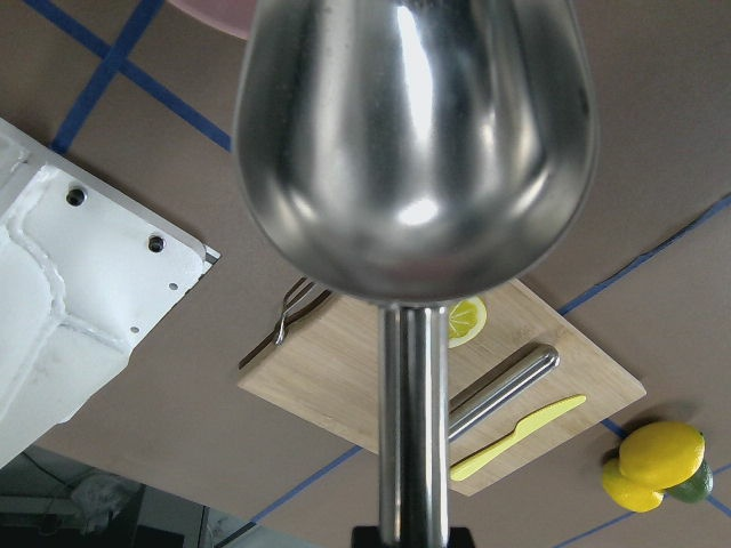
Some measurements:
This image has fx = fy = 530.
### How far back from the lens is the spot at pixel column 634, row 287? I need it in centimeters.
Depth: 46.4 centimeters.

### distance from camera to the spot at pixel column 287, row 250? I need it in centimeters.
It's roughly 12.1 centimeters from the lens.

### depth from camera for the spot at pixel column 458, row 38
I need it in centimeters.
Estimated at 9.6 centimeters.

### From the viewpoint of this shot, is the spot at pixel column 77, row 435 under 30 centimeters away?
nope

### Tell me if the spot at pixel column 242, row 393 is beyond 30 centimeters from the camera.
yep

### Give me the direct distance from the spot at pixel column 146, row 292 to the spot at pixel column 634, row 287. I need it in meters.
Around 0.410 meters, point to point.

